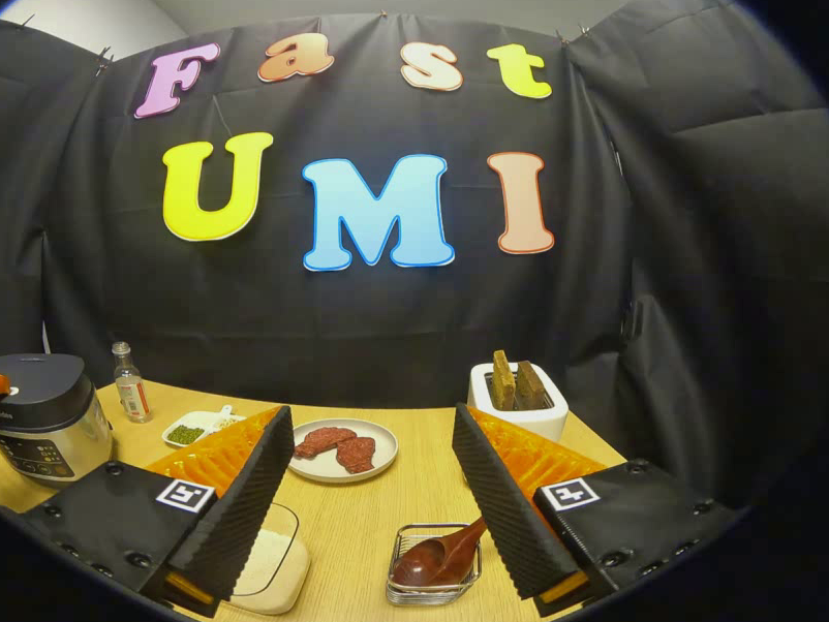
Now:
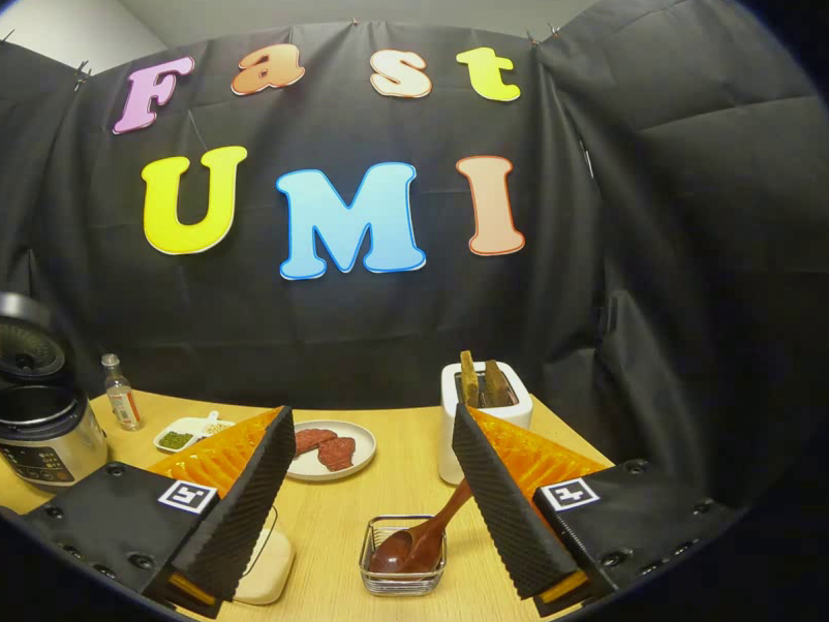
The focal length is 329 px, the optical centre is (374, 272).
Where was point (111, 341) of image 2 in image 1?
[123, 329]
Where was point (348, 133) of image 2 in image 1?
[378, 124]
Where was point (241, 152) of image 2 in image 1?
[267, 138]
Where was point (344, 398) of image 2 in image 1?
[365, 396]
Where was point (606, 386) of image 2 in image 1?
[627, 392]
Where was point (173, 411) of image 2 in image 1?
[184, 404]
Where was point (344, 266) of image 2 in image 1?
[370, 258]
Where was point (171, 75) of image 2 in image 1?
[195, 61]
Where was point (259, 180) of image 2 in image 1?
[285, 168]
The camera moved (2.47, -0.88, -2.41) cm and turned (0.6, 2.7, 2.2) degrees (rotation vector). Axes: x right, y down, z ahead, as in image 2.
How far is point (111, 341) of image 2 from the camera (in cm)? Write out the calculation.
Match in image 1: (123, 329)
Lens distortion: too large to triangulate
Depth by eye ≈ 66.3 cm
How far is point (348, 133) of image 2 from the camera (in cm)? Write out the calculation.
Match in image 1: (378, 124)
Lens distortion: too large to triangulate
Depth by eye ≈ 77.1 cm
